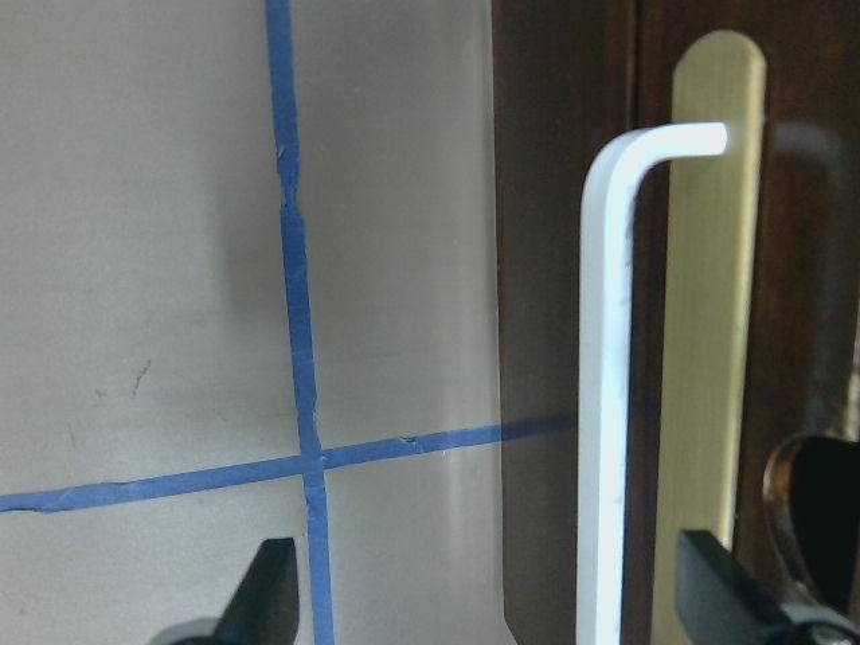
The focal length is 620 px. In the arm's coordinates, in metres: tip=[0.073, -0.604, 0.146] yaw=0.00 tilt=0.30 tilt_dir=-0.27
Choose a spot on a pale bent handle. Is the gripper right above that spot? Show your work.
Pale bent handle: pixel (605, 405)
Spot straight below the gripper: (371, 386)
Error right in the picture ~ 0.030 m
Error up in the picture ~ 0.037 m, after correcting for the viewing angle (in raw pixels, the point is below the landing spot)
Picture right, in the arm's axes = (cos(yaw), sin(yaw)) = (cos(0.00), sin(0.00)) = (1.000, 0.000)
Picture up, in the arm's axes = (-sin(yaw), cos(yaw)) = (0.000, 1.000)
Move = error right * picture right + error up * picture up = 0.030 * (1.000, 0.000) + 0.037 * (0.000, 1.000) = (0.030, 0.037) m
Goal = tip + move = (0.073, -0.604) + (0.030, 0.037) = (0.103, -0.567) m
Length of the move = sqrt(0.030**2 + 0.037**2) = 0.048 m
Lined up (within 0.02 m)? 0.048 >= 0.02, so no
